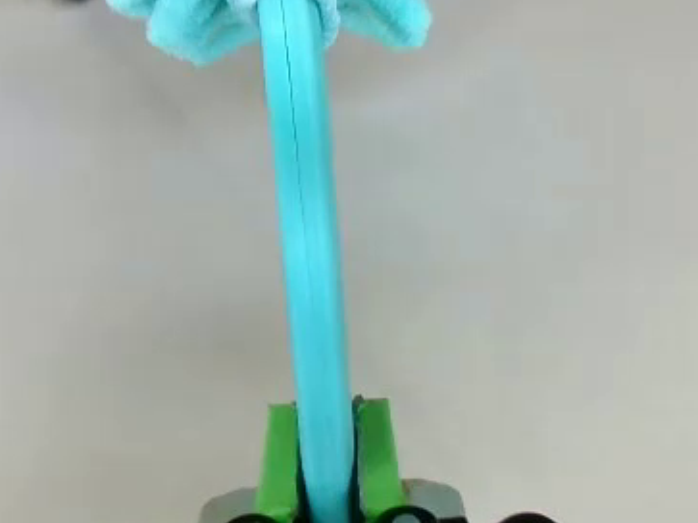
Give an estimate of the distance between the spot at pixel (133,272) and the spot at pixel (464,462). In inches, please. Tell me briefly. Answer: Roughly 8.3 inches in a straight line.
Which sits closer to the camera, the spot at pixel (306,8) or the spot at pixel (498,120), in this frame? Answer in a sentence. Answer: The spot at pixel (306,8) is closer to the camera.
At what distance from the camera does the spot at pixel (464,462) appear, in inches? Tell me briefly. Answer: 15.0 inches or so.
Seen from the camera, which is farther off, the spot at pixel (335,456) or the spot at pixel (133,272)? Tell me briefly. Answer: The spot at pixel (133,272), I'd say.
